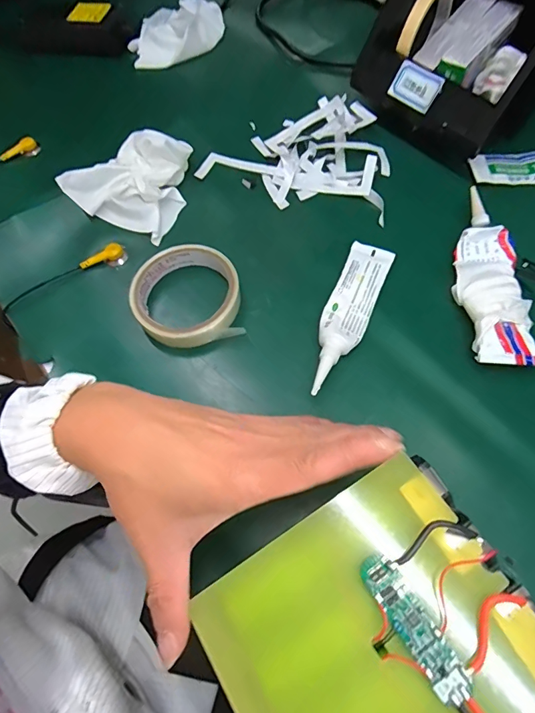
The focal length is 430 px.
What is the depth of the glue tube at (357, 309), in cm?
35.3
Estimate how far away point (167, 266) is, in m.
0.359
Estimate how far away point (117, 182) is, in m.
0.401
